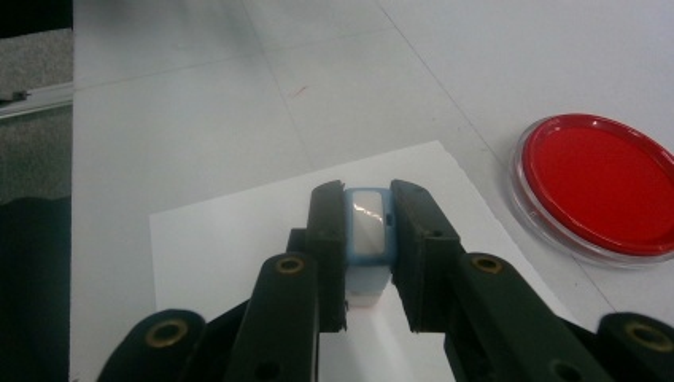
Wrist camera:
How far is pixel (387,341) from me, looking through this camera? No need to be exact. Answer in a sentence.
It's 0.13 m away.
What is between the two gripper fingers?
A small light blue and white block
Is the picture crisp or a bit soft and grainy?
A bit soft and grainy
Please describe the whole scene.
A black two-fingered gripper holds a small light blue and white block, which looks like a stamp, above a sheet of white paper on a pale tabletop. To the right is a round red pad or dish with a clear rim. Past the left edge of the table, a grey floor and some dark shapes can be seen.
